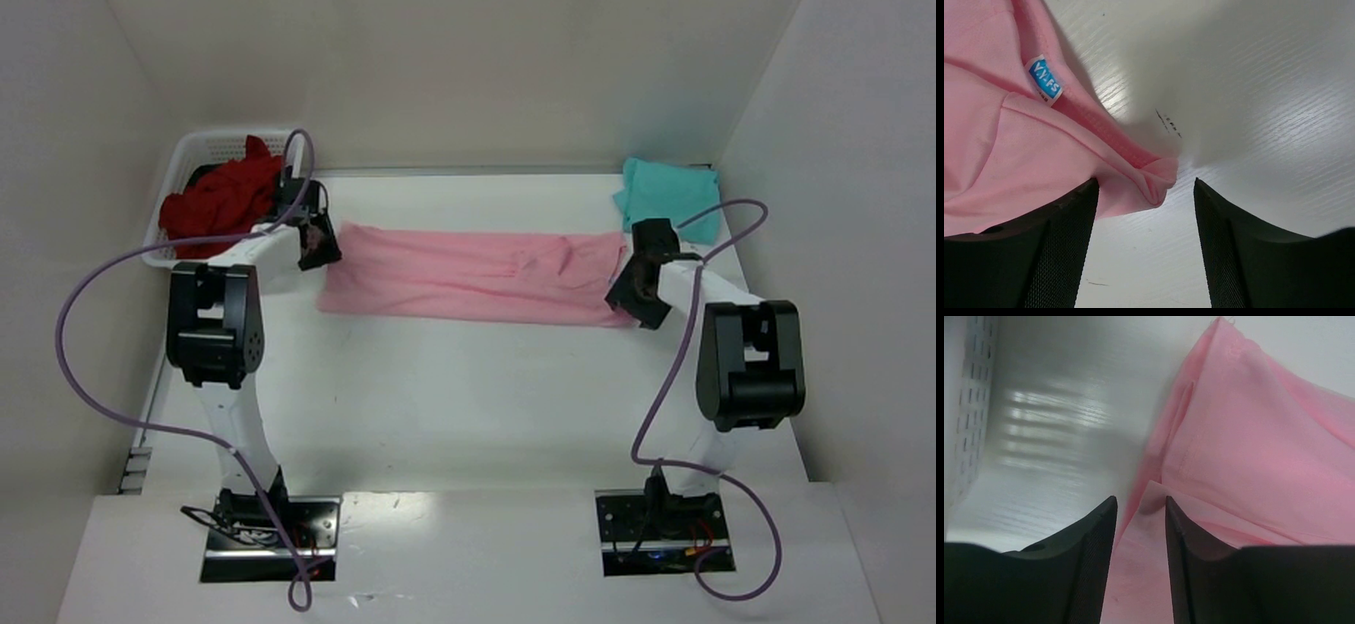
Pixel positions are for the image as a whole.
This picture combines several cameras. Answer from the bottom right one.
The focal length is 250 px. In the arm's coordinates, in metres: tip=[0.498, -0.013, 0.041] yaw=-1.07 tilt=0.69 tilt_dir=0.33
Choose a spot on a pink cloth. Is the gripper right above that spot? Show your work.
Pink cloth: pixel (1252, 444)
Where the gripper would land: (1135, 488)
Offset right in the picture ~ 0.082 m
Offset up in the picture ~ 0.031 m
Picture right, in the arm's axes = (cos(yaw), sin(yaw)) = (cos(-1.07), sin(-1.07)) = (0.480, -0.877)
Picture up, in the arm's axes = (-sin(yaw), cos(yaw)) = (0.877, 0.480)
Move = offset right * picture right + offset up * picture up = 0.082 * (0.480, -0.877) + 0.031 * (0.877, 0.480) = (0.067, -0.057) m
New position = tip + move = (0.498, -0.013) + (0.067, -0.057) = (0.565, -0.070) m
Length of the move = sqrt(0.067**2 + (-0.057)**2) = 0.088 m
Lined up (within 0.02 m)? 0.088 >= 0.02, so no
